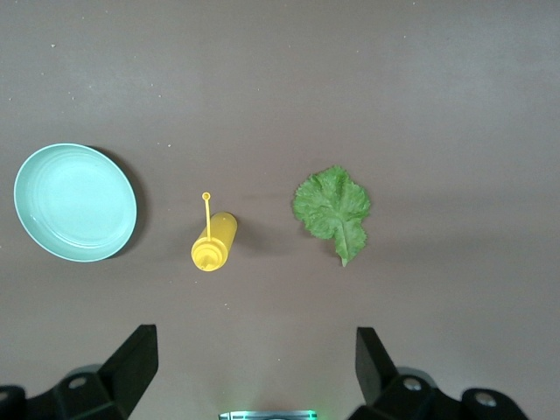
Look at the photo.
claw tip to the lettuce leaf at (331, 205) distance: 41.0cm
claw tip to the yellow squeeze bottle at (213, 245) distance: 28.3cm
